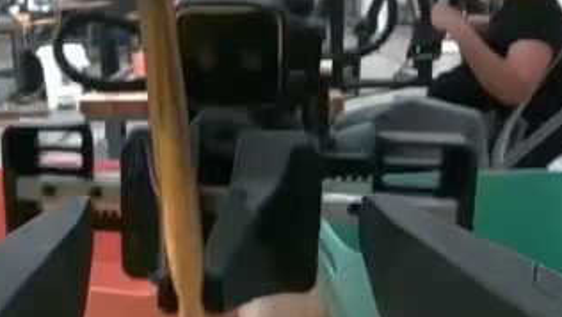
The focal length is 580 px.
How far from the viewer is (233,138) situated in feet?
0.76

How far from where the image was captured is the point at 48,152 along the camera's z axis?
0.765 feet

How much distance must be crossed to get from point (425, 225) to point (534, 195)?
1.766 feet

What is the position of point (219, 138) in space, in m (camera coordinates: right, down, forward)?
(-0.025, -0.008, 0.232)

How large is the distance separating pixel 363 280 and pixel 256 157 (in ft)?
0.74

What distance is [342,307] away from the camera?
0.45m

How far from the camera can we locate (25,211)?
0.763 ft

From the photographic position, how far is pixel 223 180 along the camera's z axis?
0.23 metres

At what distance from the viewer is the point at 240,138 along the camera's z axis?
0.746 feet

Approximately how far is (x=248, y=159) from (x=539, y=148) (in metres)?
0.51

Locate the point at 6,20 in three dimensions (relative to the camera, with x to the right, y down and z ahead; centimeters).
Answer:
(-262.4, -131.7, 510.4)

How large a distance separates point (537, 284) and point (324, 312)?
50.6cm

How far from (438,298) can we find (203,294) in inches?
3.56

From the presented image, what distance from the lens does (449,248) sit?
8.7 centimetres

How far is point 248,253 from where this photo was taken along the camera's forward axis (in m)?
0.19

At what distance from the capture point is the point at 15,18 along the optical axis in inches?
201.05

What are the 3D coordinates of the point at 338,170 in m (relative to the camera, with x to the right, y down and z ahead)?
(0.022, 0.004, 0.235)
